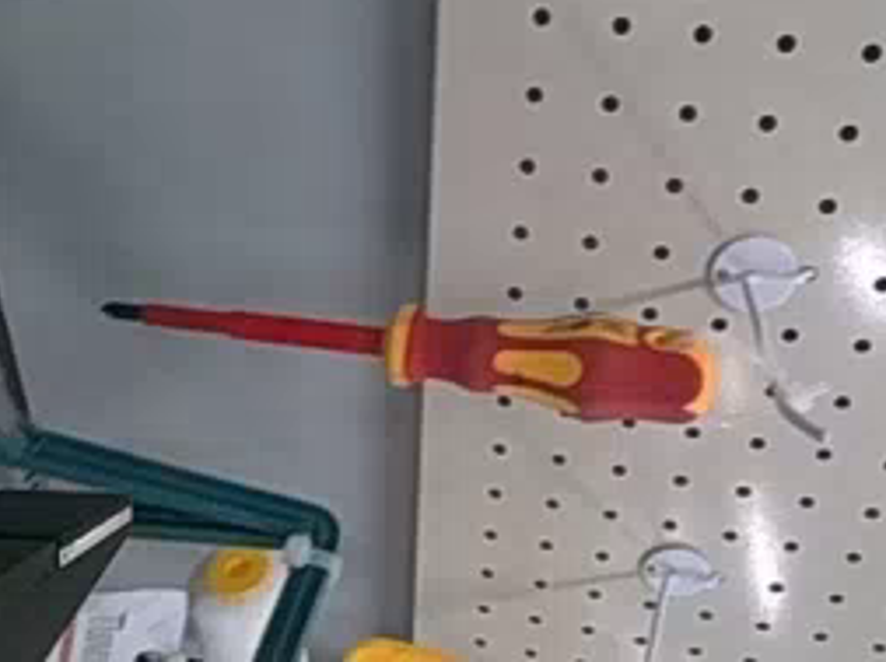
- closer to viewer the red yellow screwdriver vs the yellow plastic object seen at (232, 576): red yellow screwdriver
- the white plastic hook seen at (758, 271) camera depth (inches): 11.9
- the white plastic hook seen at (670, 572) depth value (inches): 14.9
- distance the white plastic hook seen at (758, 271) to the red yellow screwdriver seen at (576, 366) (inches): 4.6
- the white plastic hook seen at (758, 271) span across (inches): 1.6
